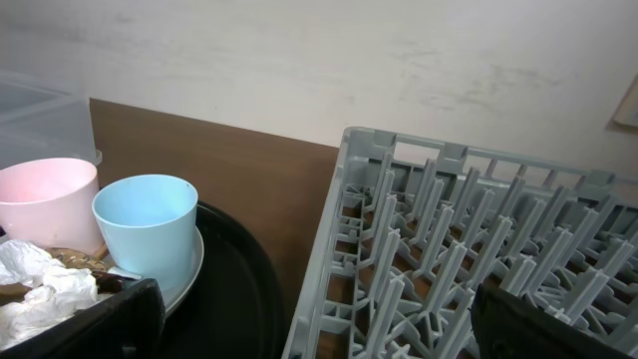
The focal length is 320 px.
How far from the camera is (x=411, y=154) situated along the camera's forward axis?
60.9cm

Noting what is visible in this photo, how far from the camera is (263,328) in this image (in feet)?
0.873

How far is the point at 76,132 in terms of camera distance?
1.374 ft

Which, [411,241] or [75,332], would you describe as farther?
[411,241]

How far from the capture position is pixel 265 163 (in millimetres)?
546

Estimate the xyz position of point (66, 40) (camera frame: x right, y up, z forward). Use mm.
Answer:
(-520, 288, 667)

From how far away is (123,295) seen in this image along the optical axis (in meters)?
0.079

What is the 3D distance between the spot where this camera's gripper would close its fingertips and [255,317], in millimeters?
207

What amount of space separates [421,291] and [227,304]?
19.1 cm

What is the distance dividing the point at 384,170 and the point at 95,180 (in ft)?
1.049

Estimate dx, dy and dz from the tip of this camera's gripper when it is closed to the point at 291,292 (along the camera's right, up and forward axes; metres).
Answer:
(-0.024, -0.076, 0.219)

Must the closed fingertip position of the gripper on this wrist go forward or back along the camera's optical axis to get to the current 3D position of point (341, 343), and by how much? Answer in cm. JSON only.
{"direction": "forward", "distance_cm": 17.3}

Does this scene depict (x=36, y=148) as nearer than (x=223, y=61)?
Yes

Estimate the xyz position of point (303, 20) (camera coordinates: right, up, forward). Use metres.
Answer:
(-0.021, 0.268, 0.545)

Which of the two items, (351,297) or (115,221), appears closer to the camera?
(115,221)

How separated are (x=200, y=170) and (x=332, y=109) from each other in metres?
0.261

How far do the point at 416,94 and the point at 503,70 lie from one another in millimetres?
137

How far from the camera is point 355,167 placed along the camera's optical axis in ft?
1.532

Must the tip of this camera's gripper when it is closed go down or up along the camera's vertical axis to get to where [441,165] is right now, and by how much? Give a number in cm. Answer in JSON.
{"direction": "up", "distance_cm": 5.4}

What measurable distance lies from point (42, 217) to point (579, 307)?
43.6 cm

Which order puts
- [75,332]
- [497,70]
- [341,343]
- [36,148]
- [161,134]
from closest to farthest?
[75,332] → [341,343] → [36,148] → [497,70] → [161,134]

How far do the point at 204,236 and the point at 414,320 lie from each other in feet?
0.747

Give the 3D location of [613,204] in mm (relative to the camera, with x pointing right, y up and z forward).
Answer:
(375, -33, 404)

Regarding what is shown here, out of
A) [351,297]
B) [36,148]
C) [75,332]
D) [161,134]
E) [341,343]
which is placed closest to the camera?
[75,332]

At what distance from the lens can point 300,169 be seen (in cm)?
54.2

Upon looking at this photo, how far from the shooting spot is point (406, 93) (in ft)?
1.845

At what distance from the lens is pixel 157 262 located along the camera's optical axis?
25.4 centimetres
